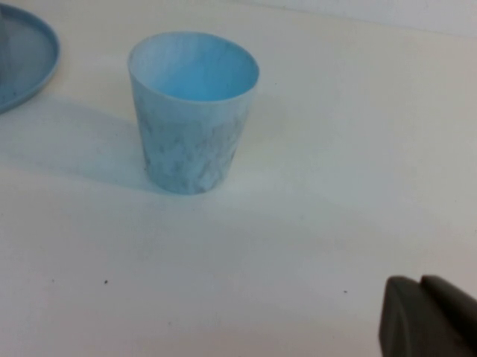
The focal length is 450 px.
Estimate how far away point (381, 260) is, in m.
0.31
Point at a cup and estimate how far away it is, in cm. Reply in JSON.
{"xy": [191, 111], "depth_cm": 25.9}
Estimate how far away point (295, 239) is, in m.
0.31
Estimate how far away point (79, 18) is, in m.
0.46
